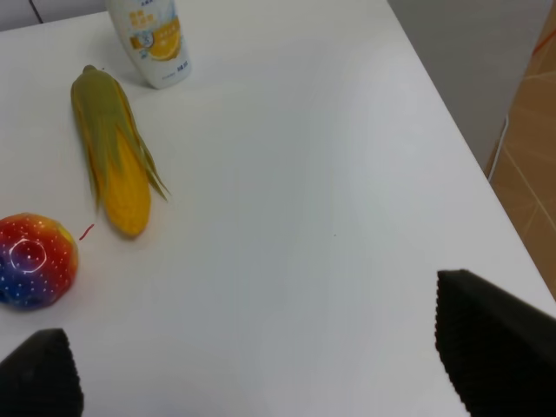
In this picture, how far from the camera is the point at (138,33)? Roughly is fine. Approximately 0.46 m
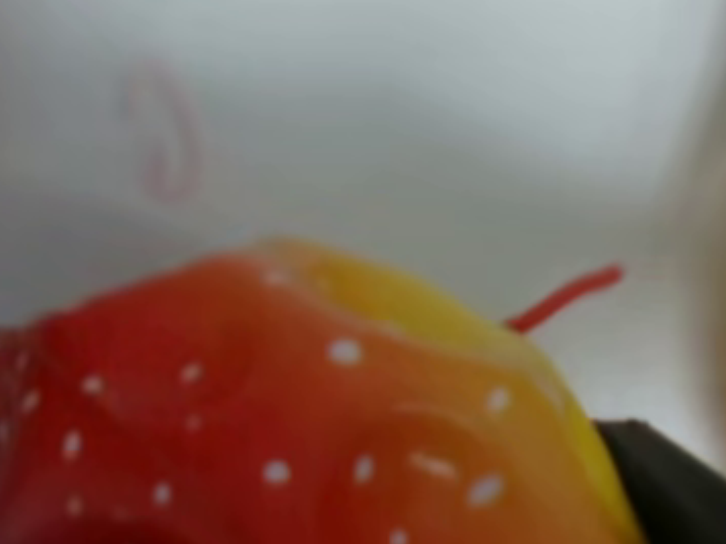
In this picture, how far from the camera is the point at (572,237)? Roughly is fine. Approximately 0.14 m
